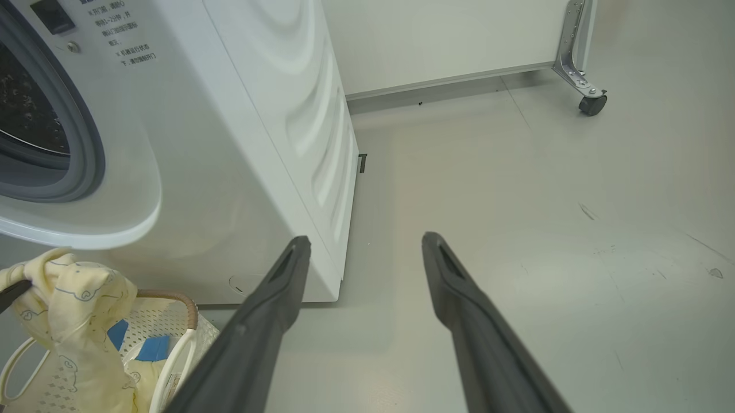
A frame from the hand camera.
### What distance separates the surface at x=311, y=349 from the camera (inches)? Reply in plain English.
Relative to the camera, the surface at x=311, y=349 sits at a depth of 17.9 inches.

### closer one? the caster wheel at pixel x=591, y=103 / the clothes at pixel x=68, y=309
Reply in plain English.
Between the clothes at pixel x=68, y=309 and the caster wheel at pixel x=591, y=103, the nearer to the camera turns out to be the clothes.

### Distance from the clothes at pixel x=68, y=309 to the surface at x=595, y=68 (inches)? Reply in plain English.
The surface at x=595, y=68 and the clothes at pixel x=68, y=309 are 52.0 inches apart.

